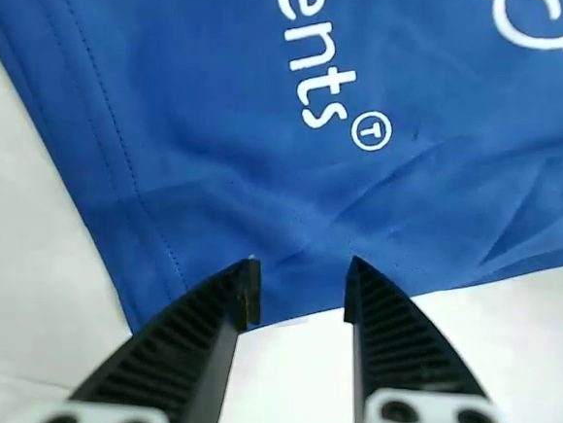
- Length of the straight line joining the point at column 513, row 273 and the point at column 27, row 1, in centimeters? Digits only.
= 18
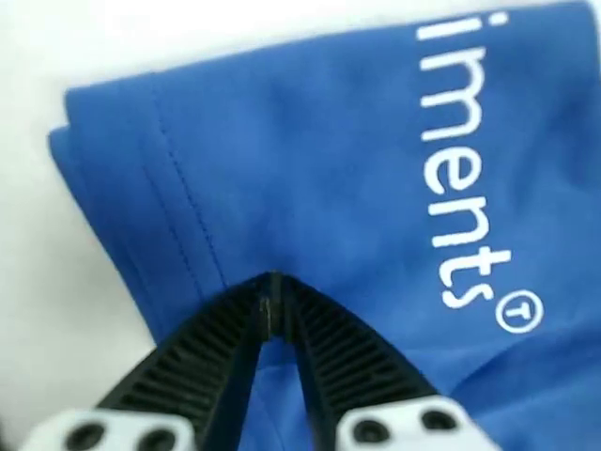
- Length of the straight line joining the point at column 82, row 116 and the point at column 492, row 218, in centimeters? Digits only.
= 11
